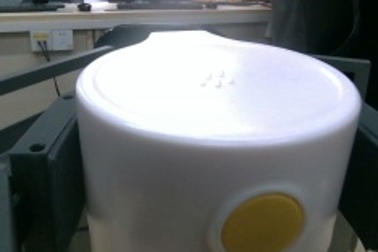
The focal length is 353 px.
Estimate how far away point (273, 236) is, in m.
0.064
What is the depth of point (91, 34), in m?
1.550
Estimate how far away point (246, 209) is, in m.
0.060
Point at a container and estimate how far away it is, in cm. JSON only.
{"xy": [215, 136], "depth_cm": 5.8}
